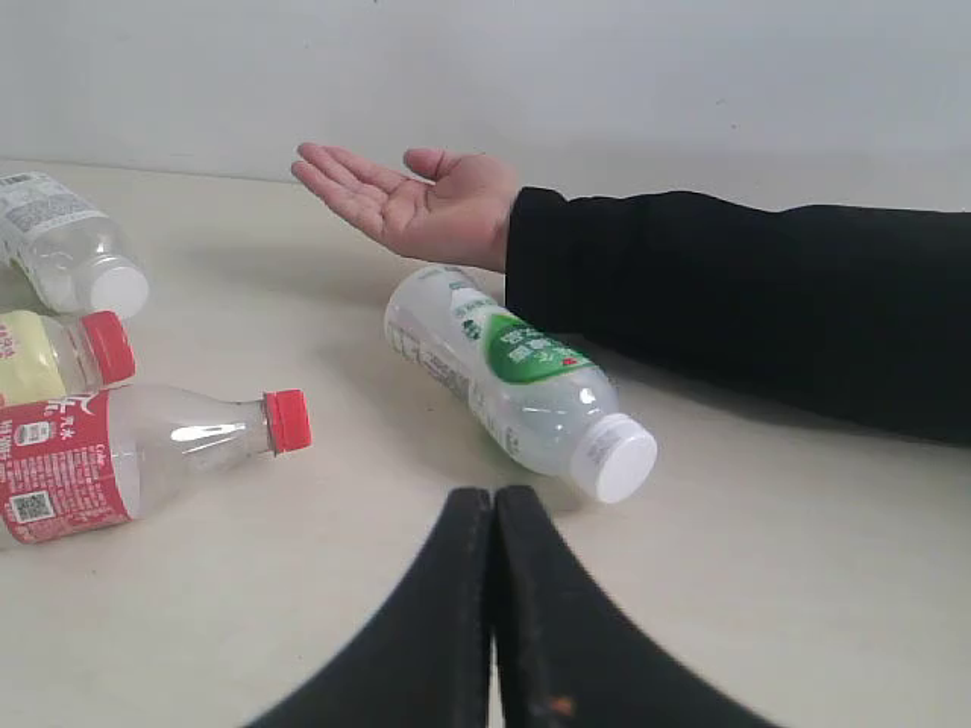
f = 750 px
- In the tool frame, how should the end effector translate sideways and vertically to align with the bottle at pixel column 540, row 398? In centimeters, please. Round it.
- 3 centimeters right, 8 centimeters down.
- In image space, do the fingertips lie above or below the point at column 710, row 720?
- Above.
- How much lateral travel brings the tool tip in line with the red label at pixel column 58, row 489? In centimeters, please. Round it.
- 18 centimeters left.
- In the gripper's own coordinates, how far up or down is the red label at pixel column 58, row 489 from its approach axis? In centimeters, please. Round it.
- 10 centimeters down.
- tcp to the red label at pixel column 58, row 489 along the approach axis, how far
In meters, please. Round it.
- About 0.18 meters.
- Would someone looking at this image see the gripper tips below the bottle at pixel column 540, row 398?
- Yes.
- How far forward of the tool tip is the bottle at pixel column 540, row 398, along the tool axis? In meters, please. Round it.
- About 0.23 meters.
